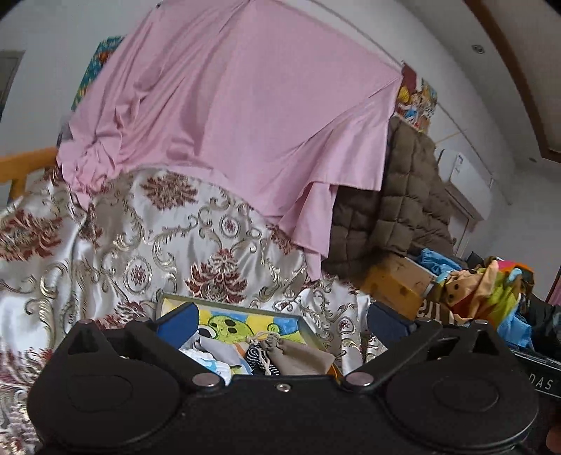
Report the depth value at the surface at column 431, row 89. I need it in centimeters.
128cm
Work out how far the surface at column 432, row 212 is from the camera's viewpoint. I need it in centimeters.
91cm
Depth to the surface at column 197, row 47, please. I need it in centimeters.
80cm
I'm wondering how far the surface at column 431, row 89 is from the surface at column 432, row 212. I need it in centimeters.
101cm
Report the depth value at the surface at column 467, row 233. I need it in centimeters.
192cm
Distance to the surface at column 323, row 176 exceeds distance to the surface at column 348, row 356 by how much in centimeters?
35cm
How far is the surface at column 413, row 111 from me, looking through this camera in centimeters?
127cm
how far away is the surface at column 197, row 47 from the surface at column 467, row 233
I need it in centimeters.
238cm
